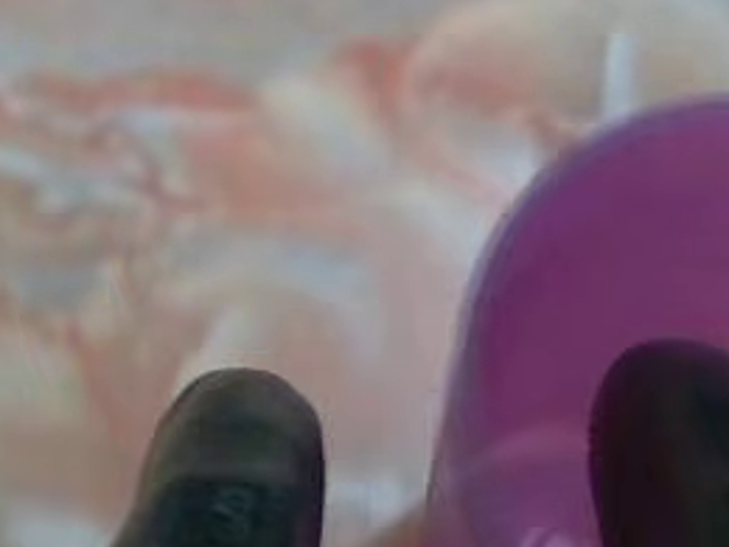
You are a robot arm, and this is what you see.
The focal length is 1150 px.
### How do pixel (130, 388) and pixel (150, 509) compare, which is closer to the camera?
Pixel (150, 509) sits closer.

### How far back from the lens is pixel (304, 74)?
It's 22.7 centimetres away.

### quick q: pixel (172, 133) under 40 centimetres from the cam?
Yes.

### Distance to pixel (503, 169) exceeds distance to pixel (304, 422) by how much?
12.5 centimetres more distance.

